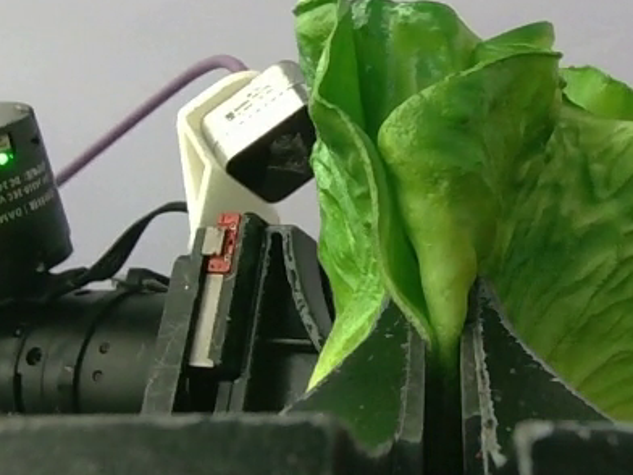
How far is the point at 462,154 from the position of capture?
0.105 meters

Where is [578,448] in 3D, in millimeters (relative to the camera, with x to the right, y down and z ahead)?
(12, 10, 32)

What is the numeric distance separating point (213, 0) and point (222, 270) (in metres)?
0.473

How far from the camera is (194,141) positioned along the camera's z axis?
24.7cm

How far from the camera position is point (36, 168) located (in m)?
0.250

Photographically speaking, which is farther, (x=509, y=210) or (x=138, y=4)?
(x=138, y=4)

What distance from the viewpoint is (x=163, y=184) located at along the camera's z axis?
65.8 cm

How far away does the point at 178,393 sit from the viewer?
219 millimetres

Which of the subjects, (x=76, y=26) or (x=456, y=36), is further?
(x=76, y=26)

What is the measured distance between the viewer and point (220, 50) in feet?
2.122

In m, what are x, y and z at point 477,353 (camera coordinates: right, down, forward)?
(0.023, 0.017, 0.098)

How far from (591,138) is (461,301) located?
0.160ft

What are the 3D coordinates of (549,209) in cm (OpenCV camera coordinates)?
(4.2, -0.5, 12.1)

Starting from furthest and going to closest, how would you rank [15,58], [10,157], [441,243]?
[15,58] > [10,157] > [441,243]

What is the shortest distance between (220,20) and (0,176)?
44.1 cm

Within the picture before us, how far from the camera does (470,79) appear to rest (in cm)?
10.7

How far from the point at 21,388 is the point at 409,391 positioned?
0.198 meters

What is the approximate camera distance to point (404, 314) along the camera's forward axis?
0.378 ft

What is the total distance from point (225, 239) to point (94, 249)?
45.9 cm

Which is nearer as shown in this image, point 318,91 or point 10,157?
point 318,91

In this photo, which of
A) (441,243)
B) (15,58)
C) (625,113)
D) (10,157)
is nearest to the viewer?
(441,243)

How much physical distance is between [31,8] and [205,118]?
1.488ft

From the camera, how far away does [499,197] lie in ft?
0.369
